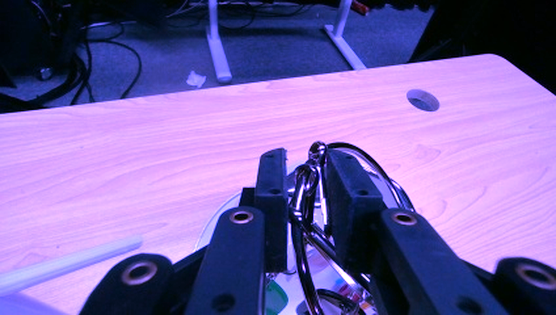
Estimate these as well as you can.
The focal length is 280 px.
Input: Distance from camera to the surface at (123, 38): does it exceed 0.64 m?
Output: Yes.
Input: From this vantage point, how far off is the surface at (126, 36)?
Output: Maybe 1.48 m.
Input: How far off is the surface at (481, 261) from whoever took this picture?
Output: Maybe 0.27 m.
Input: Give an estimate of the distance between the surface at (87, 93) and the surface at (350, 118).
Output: I'd say 1.25 m.
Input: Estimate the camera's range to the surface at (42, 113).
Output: Somewhere near 0.31 m.
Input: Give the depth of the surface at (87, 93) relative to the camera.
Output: The camera is 1.20 m from the surface at (87, 93).
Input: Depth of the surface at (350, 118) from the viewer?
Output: About 0.37 m.
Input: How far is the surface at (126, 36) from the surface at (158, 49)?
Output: About 0.20 m apart.
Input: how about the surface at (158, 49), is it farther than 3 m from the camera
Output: No.
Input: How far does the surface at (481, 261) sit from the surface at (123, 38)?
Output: Roughly 1.72 m in a straight line.
